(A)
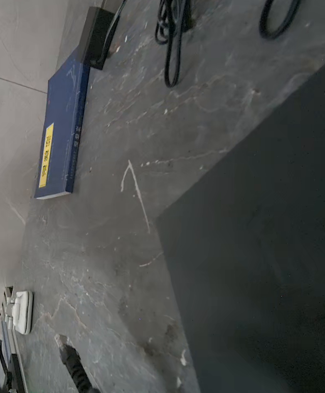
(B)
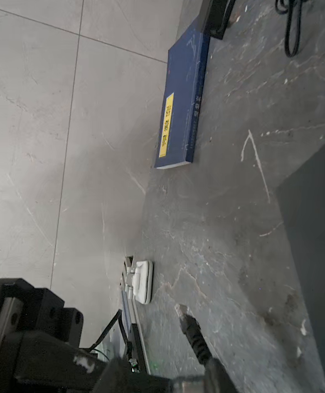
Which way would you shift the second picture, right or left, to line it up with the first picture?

left

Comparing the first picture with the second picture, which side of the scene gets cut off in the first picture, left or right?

left

